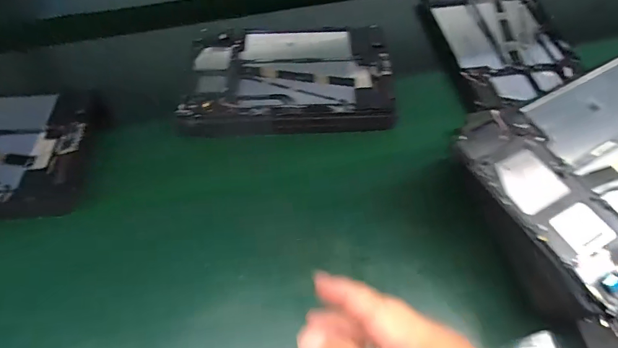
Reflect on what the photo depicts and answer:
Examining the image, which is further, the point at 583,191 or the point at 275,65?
the point at 275,65

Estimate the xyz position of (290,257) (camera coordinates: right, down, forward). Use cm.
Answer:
(-1.8, 7.8, 36.4)

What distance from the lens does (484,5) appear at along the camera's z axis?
0.538 m

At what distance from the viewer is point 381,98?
17.12 inches

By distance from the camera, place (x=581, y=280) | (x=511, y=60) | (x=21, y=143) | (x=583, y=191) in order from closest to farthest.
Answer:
1. (x=581, y=280)
2. (x=583, y=191)
3. (x=21, y=143)
4. (x=511, y=60)

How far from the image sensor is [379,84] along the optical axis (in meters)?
0.447

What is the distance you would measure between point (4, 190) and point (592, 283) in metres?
0.493

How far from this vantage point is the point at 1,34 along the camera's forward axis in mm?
806

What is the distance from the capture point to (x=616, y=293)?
23.8 cm

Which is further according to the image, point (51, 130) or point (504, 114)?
point (51, 130)

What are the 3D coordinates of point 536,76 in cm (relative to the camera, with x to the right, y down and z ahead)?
(27.5, -11.8, 46.9)

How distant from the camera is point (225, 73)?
460mm

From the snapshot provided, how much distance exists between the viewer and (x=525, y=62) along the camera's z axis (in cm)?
47.8

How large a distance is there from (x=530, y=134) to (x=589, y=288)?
11.4 centimetres

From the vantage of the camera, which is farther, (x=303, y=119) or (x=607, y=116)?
(x=303, y=119)

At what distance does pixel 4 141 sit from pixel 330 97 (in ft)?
1.136

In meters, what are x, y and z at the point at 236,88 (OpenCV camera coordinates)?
(-0.082, -0.097, 0.443)

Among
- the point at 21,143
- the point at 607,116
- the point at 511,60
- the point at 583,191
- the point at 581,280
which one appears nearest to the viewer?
the point at 581,280

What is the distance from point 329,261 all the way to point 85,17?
1.727 feet

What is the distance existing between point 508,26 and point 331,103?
0.280 meters

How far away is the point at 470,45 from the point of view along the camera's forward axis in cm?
49.8

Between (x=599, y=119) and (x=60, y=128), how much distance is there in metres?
0.507

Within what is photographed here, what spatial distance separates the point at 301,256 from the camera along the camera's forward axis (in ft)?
1.195
